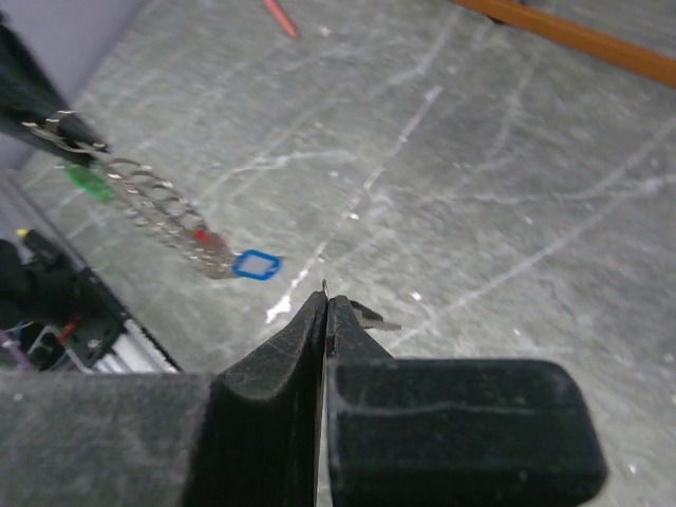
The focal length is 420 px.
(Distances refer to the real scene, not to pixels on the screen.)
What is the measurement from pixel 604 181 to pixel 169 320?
0.494 m

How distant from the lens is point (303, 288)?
455mm

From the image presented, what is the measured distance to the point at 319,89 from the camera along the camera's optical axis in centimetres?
51.5

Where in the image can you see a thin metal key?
[374, 317]

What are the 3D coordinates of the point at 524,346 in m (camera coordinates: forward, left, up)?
(0.376, -0.163, -0.088)

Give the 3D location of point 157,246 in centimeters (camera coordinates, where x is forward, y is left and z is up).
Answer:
(53.1, 24.1, 0.5)

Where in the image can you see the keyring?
(148, 206)

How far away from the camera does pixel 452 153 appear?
17.41 inches

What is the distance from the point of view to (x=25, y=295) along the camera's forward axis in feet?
1.471

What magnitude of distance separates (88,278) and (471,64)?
54.6 cm

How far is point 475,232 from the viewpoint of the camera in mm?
415

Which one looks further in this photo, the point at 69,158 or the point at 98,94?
the point at 98,94

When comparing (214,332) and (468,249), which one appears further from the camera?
(214,332)

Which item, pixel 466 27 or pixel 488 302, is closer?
pixel 488 302

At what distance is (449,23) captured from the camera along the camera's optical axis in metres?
0.483

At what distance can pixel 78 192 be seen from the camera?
23.55 inches

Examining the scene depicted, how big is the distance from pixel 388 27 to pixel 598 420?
0.475m

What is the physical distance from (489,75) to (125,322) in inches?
20.49

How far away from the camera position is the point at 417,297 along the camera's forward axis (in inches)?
16.38
